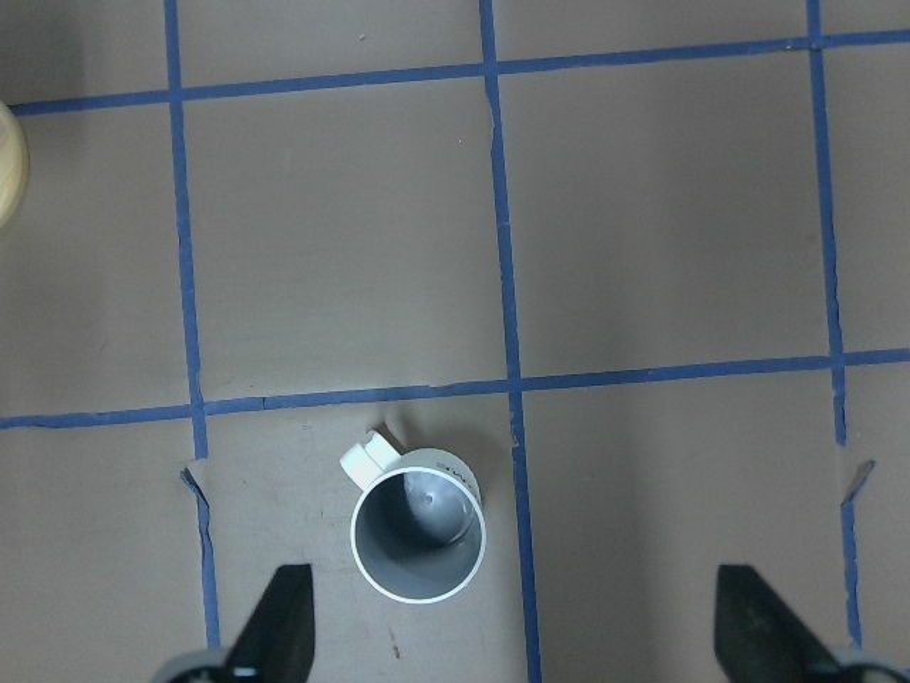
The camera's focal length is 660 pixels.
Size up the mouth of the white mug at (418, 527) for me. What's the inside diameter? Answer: Approximately 7.9 cm.
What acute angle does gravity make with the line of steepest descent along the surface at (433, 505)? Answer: Approximately 89°.
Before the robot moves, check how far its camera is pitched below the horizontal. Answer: Approximately 88°.
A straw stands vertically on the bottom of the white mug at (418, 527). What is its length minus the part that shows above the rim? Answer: Approximately 9.4 cm.
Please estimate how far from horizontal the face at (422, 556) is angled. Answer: Approximately 88°.
